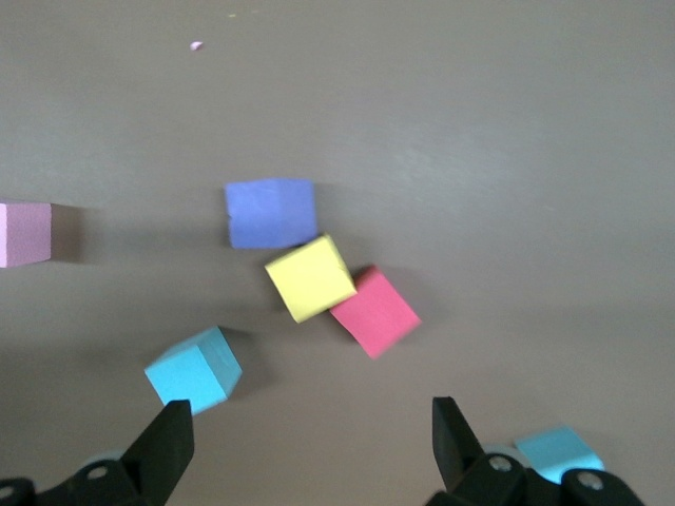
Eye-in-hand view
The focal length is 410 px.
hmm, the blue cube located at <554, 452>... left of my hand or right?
It's right for the blue cube located at <554, 452>.
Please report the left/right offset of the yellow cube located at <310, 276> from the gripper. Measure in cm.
About 1.4cm left.
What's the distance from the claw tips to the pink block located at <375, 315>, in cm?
Something like 22.4cm.
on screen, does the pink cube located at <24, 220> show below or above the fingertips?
In the shot, the pink cube located at <24, 220> is above the fingertips.
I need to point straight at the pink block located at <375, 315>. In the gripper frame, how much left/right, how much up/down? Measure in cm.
It's 4.7cm right and 2.3cm down in the gripper's frame.
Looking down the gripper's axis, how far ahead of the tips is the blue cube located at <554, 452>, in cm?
The blue cube located at <554, 452> is 24.0cm ahead.
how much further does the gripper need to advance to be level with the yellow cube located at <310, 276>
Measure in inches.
Approx. 8.4in.
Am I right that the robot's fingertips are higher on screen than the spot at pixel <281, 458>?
Yes.
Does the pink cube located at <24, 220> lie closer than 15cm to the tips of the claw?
No.
